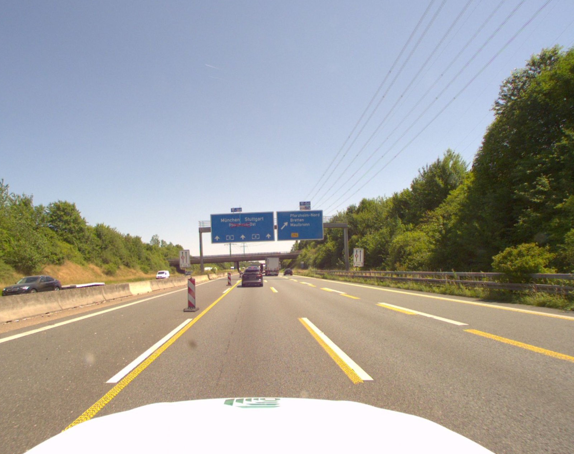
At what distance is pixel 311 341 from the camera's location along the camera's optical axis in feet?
23.3

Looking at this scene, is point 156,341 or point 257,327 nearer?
point 156,341

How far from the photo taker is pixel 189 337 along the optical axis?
293 inches

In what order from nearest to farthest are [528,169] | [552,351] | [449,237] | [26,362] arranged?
[26,362] → [552,351] → [528,169] → [449,237]

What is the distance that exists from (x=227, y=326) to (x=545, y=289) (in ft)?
41.0

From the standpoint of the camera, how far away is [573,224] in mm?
18902

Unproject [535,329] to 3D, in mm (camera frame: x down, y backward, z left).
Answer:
(2452, -8772, -5830)

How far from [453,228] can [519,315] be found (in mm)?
21837

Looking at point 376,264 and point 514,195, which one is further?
point 376,264

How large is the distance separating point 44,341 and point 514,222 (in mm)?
27068

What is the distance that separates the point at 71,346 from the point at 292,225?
45.3 metres

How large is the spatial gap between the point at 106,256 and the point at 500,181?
7407 centimetres

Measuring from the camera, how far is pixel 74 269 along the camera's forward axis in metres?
58.5

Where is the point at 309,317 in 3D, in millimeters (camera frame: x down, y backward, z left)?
(2774, -10637, -635)

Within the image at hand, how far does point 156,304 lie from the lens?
14981 millimetres

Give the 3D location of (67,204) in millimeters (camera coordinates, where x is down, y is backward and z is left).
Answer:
(-4508, -67310, 45425)

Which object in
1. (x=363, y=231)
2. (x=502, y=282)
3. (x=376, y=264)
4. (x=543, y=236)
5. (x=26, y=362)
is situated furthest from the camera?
(x=363, y=231)

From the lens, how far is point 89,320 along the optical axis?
9848 mm

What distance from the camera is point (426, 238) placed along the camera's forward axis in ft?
116

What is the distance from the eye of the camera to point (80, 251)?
66.8 meters

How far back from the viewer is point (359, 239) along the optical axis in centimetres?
5836

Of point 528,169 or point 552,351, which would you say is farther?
point 528,169

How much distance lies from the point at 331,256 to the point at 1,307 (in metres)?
64.4
